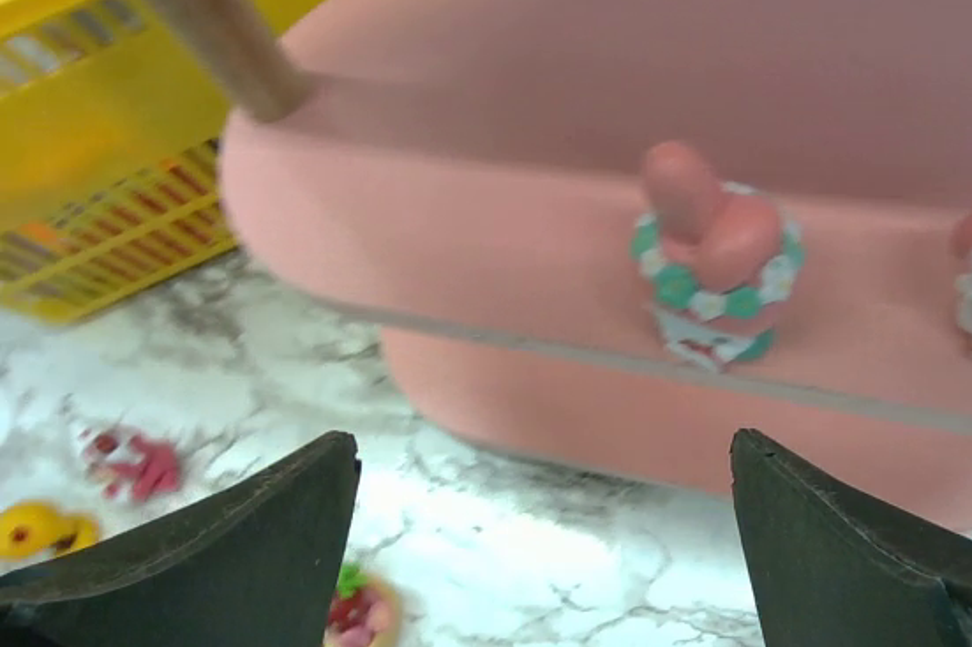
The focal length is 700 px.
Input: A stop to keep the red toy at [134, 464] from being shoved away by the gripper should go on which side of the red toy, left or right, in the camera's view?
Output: left
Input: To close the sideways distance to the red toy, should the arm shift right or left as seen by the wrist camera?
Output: left
